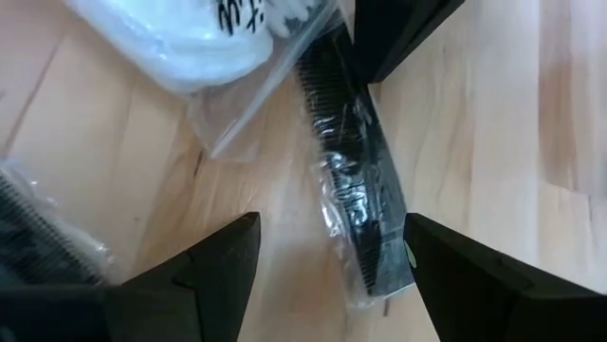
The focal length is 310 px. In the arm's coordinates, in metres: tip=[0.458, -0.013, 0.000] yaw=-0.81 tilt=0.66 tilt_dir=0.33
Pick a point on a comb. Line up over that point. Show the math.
Comb: at (353, 211)
Spot straight below the gripper: (322, 226)
Error right in the picture ≈ 0.013 m
Error up in the picture ≈ 0.007 m
Picture right, in the arm's axes = (cos(yaw), sin(yaw)) = (cos(-0.81), sin(-0.81)) = (0.689, -0.724)
Picture up, in the arm's axes = (-sin(yaw), cos(yaw)) = (0.724, 0.689)
Move = error right * picture right + error up * picture up = 0.013 * (0.689, -0.724) + 0.007 * (0.724, 0.689) = (0.014, -0.005) m
New position = tip + move = (0.458, -0.013) + (0.014, -0.005) = (0.472, -0.018) m
Distance to move = sqrt(0.014^2 + (-0.005)^2) = 0.015 m
Lined up already (within 0.02 m)? 0.015 < 0.02, so yes
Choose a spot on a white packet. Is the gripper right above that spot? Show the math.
White packet: at (211, 34)
Spot straight below the gripper: (322, 226)
Error right in the picture ≈ -0.046 m
Error up in the picture ≈ 0.059 m
Picture right, in the arm's axes = (cos(yaw), sin(yaw)) = (cos(-0.81), sin(-0.81)) = (0.689, -0.724)
Picture up, in the arm's axes = (-sin(yaw), cos(yaw)) = (0.724, 0.689)
Move = error right * picture right + error up * picture up = -0.046 * (0.689, -0.724) + 0.059 * (0.724, 0.689) = (0.011, 0.074) m
New position = tip + move = (0.458, -0.013) + (0.011, 0.074) = (0.469, 0.061) m
Distance to move = sqrt(0.011^2 + 0.074^2) = 0.075 m
Lined up (within 0.02 m)? 0.075 >= 0.02, so no
